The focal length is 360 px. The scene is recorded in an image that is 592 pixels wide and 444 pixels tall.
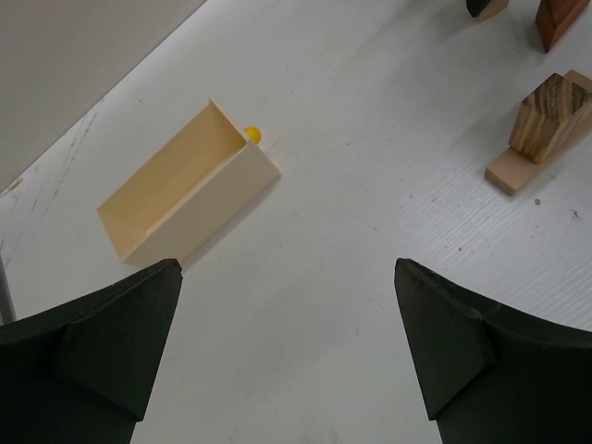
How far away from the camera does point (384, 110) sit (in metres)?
0.37

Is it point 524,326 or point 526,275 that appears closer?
point 524,326

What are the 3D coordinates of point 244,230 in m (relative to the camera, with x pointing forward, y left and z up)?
(0.382, 0.057, -0.004)

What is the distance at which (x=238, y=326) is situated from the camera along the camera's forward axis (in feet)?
1.16

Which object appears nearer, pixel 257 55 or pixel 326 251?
pixel 326 251

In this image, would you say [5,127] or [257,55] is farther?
[5,127]

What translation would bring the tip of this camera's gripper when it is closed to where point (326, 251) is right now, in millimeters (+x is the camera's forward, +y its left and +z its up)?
(195, -32, -6)

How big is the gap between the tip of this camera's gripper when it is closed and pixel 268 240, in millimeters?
221

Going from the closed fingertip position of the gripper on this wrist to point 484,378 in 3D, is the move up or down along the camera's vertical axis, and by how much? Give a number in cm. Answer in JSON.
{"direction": "down", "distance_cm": 1.7}

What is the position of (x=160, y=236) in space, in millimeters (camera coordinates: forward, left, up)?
(340, 130, -9)

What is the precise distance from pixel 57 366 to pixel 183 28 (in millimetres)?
548

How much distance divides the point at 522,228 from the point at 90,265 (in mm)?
469

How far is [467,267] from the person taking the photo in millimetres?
298

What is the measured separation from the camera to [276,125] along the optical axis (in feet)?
1.33

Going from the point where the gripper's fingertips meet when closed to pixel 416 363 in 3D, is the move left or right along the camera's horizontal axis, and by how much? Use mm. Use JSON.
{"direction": "right", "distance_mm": 46}

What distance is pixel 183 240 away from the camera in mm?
367

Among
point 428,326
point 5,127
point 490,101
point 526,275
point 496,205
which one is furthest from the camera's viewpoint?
point 5,127

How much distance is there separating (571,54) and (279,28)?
0.31 meters

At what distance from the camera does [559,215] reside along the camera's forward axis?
0.935 feet

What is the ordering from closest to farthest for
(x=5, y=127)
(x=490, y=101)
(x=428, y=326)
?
(x=428, y=326), (x=490, y=101), (x=5, y=127)

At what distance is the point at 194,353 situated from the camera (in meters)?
0.36

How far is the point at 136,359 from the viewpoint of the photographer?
112 millimetres

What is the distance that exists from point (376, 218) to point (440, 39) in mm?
201

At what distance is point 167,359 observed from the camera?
0.37 metres

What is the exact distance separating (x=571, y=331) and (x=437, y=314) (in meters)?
0.04

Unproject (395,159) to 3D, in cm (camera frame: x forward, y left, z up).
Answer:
(34.6, -9.3, 6.5)

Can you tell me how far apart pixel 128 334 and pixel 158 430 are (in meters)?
0.31
